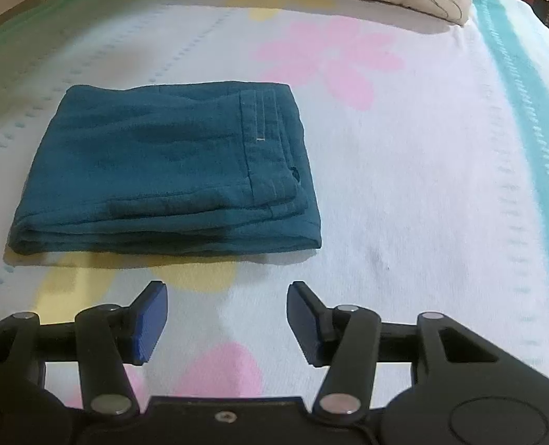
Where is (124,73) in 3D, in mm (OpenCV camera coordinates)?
(-227, -232, 536)

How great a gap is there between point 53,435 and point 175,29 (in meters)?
0.729

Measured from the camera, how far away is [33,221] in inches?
11.89

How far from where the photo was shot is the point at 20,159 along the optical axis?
0.407m

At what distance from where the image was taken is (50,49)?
629mm

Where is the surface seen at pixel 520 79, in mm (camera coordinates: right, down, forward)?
(437, -241, 547)

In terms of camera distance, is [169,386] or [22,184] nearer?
[169,386]

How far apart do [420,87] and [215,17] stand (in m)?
0.422

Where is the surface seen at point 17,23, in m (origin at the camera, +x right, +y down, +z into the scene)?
(-0.647, -0.517, 0.745)

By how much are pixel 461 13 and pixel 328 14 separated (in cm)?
29.4

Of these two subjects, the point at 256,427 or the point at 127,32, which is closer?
the point at 256,427

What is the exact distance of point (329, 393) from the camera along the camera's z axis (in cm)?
6.3

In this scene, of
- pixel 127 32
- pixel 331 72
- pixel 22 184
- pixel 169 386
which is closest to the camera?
pixel 169 386

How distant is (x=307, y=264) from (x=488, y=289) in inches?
6.30

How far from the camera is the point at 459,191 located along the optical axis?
37.1 centimetres

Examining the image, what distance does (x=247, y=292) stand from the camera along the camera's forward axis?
29.3 cm

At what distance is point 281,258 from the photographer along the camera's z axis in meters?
0.314

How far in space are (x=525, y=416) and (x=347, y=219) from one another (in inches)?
11.64

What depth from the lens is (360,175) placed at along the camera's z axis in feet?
1.252

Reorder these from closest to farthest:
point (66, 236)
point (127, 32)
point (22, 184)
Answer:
point (66, 236) < point (22, 184) < point (127, 32)

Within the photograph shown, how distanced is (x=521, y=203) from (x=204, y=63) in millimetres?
468

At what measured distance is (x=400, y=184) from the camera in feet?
1.228

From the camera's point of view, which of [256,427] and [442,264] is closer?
[256,427]
